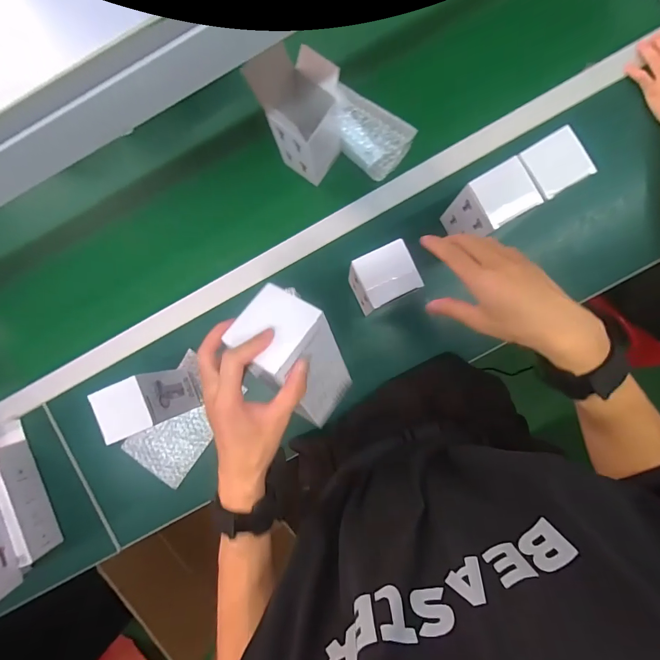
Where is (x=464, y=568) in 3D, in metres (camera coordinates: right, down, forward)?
(0.088, 0.156, 0.251)

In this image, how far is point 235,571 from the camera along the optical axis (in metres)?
0.35

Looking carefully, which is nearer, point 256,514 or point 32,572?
point 256,514

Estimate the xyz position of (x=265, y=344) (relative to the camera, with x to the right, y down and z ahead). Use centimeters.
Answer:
(-5.7, 1.3, 33.9)

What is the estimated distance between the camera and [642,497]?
25.5cm

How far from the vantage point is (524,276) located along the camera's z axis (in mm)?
335

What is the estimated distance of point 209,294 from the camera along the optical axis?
0.69 m

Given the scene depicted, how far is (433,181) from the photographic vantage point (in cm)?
66.6

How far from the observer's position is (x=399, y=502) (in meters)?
0.34

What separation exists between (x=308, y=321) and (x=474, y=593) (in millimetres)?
230

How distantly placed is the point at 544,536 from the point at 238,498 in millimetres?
237

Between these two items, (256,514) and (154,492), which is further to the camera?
(154,492)

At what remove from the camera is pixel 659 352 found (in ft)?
3.24

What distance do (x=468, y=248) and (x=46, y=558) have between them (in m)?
0.88

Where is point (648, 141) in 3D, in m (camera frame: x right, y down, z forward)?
(0.519, -0.307, 0.626)

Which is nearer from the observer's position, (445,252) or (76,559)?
(445,252)

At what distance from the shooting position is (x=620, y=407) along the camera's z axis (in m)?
0.33

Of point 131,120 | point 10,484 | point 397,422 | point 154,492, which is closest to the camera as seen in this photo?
point 131,120

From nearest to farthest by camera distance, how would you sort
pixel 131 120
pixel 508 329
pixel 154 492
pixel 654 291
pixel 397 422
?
pixel 131 120
pixel 508 329
pixel 397 422
pixel 654 291
pixel 154 492

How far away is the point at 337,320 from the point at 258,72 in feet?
1.28

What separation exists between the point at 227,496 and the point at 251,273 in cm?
42.5

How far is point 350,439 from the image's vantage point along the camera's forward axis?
499 millimetres

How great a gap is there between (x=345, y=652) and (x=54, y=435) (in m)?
0.69
